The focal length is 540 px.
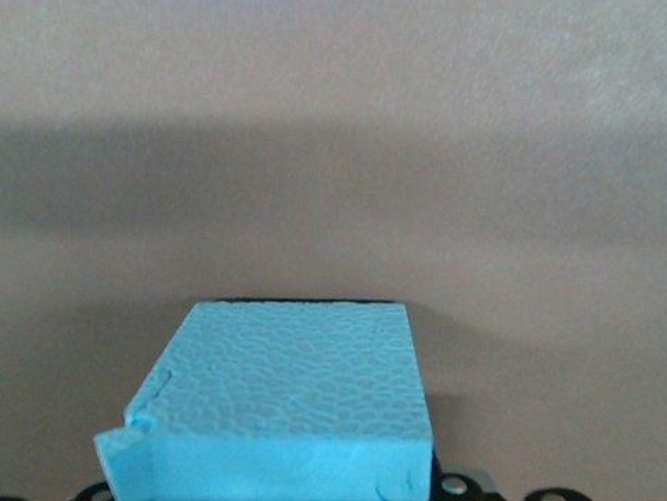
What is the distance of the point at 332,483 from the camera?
0.10 meters

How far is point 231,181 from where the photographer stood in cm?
15.0

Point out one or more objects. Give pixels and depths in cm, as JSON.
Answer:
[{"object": "light blue block", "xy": [287, 402], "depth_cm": 10.6}]

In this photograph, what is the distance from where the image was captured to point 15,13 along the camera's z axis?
0.14 meters

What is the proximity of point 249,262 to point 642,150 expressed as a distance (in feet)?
0.36

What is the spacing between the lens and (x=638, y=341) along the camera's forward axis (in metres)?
0.15

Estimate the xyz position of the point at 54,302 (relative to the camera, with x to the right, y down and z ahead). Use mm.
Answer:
(-86, 16, 165)

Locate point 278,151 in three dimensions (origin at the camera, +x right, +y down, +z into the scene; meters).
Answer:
(-0.015, -0.027, 0.146)

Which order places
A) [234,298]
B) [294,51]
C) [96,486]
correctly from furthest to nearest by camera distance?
1. [234,298]
2. [294,51]
3. [96,486]

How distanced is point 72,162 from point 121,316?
0.158ft

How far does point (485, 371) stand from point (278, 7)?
0.383 feet

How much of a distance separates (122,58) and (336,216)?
7.3cm

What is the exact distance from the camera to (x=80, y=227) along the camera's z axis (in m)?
0.16

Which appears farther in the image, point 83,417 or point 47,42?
point 83,417

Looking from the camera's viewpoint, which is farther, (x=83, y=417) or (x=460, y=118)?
(x=83, y=417)

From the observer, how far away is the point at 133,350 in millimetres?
167

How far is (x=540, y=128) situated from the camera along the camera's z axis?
0.14 meters

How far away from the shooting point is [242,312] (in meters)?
0.14
